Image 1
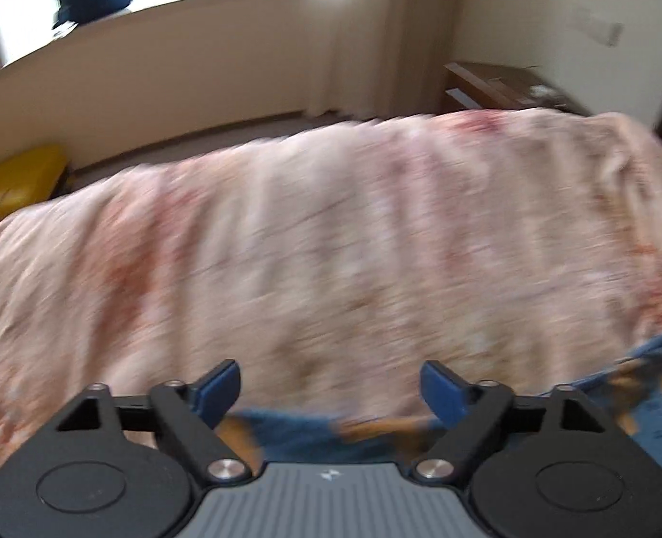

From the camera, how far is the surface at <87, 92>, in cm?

About 103.3 centimetres

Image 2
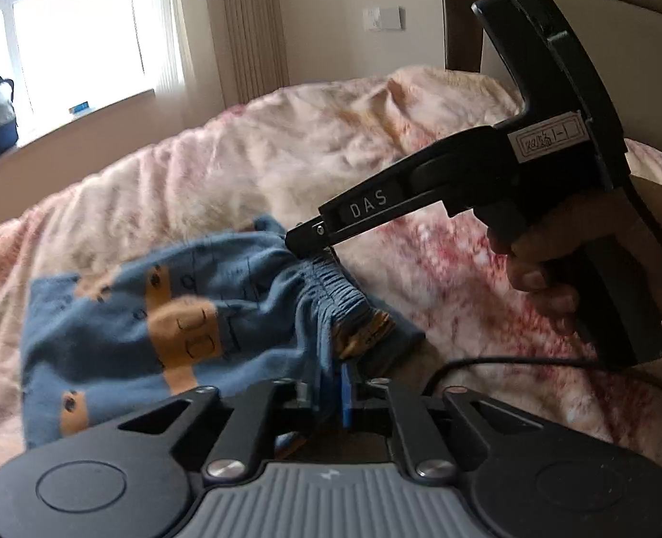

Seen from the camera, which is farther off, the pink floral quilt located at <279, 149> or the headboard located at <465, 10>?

The headboard

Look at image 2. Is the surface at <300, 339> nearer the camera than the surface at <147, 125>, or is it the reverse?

The surface at <300, 339>

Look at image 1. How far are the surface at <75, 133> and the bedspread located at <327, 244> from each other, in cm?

About 146.4 centimetres

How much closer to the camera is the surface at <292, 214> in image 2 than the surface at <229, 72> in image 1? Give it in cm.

95.2 centimetres

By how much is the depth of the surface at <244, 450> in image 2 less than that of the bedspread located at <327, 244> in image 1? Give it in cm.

19.1 centimetres

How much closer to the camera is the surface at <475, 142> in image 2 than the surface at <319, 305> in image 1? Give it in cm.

11.1 centimetres

